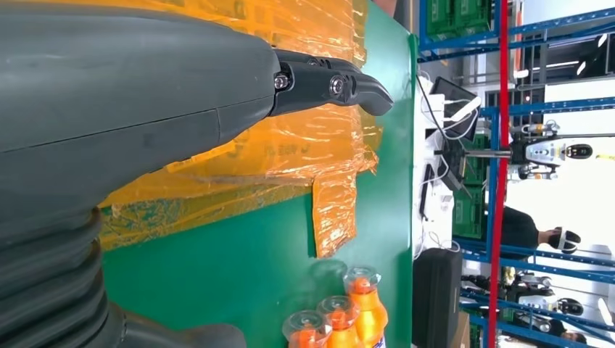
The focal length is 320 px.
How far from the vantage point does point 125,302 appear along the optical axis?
0.243m

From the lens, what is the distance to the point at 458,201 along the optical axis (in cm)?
254.8

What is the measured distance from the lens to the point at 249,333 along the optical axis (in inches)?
14.02
